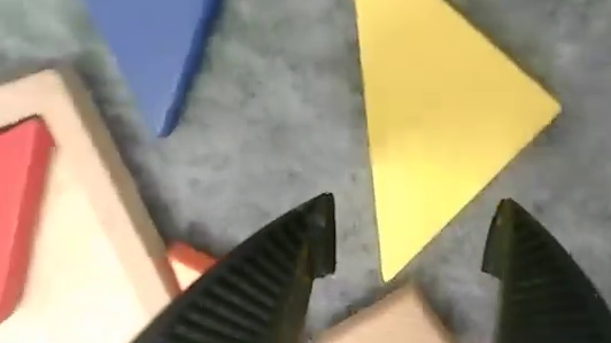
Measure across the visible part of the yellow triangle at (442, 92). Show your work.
Actual size ≈ 4.4 cm
Edge pixels: (364, 101), (539, 83)
Apparent size = sqrt((539 - 364)^2 + (101 - 83)^2) = 176 px
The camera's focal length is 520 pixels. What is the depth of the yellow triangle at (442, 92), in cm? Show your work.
Distance from the camera = focal length * actual size / apparent size = 520 * 4.4 / 176 = 13.0 cm
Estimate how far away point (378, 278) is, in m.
0.157
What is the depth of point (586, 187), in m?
0.143
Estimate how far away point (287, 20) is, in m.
0.136
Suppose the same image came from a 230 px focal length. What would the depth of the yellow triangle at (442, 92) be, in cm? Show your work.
Distance from the camera = focal length * actual size / apparent size = 230 * 4.4 / 176 = 5.8 cm
